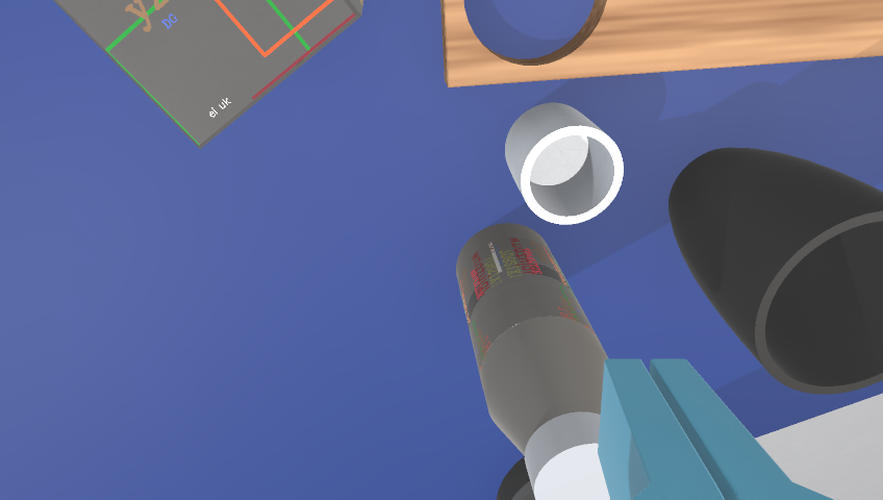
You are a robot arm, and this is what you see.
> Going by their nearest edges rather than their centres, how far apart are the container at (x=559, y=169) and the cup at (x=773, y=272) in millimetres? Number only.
32
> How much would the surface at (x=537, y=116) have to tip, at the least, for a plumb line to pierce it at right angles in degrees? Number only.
89
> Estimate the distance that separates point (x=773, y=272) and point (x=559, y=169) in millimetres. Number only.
101
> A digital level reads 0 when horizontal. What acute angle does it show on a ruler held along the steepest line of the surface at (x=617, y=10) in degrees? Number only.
0
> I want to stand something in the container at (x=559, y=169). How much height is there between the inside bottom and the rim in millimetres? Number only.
32
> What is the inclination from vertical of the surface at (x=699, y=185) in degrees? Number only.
10
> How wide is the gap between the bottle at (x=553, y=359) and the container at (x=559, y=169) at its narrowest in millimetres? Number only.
18
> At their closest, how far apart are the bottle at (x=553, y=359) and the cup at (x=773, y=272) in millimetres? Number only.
45
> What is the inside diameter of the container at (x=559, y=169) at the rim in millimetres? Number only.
32
